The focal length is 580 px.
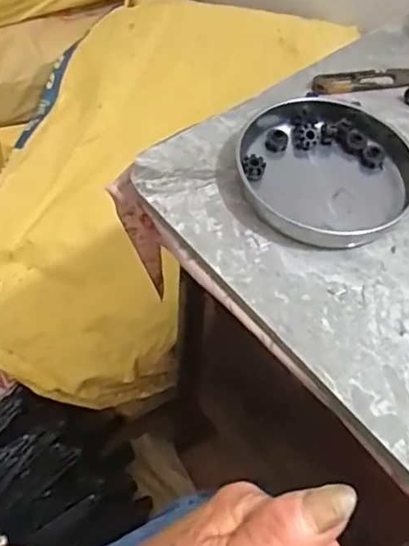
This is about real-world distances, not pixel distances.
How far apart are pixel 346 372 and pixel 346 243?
0.101m

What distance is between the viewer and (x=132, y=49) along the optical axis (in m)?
1.024

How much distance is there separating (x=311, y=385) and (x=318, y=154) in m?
0.206

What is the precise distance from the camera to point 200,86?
103.3cm

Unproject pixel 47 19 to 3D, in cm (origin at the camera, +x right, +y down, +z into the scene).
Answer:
(-30.9, -49.7, 109.7)

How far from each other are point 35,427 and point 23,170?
0.418 m

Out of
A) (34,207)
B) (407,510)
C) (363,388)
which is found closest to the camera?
(363,388)

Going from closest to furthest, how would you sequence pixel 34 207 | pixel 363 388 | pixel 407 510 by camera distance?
pixel 363 388 < pixel 407 510 < pixel 34 207

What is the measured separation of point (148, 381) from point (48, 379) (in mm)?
156

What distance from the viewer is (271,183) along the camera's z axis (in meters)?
0.470

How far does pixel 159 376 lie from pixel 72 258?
23.6 centimetres

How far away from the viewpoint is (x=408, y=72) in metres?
0.547

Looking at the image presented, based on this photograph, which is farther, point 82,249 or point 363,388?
point 82,249

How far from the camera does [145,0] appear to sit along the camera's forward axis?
3.488 ft

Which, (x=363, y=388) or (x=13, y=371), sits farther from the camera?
(x=13, y=371)

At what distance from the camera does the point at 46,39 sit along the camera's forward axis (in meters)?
1.112

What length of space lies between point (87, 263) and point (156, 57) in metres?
0.401

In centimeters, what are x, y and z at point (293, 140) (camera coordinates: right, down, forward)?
(7.7, -11.5, 48.9)

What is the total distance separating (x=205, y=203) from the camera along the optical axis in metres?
0.446

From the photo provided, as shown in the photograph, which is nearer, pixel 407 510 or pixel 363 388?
pixel 363 388

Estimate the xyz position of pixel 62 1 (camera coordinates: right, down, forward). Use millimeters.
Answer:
(-275, -523, 1073)

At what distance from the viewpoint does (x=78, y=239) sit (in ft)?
3.109

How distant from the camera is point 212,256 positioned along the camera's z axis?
1.385ft
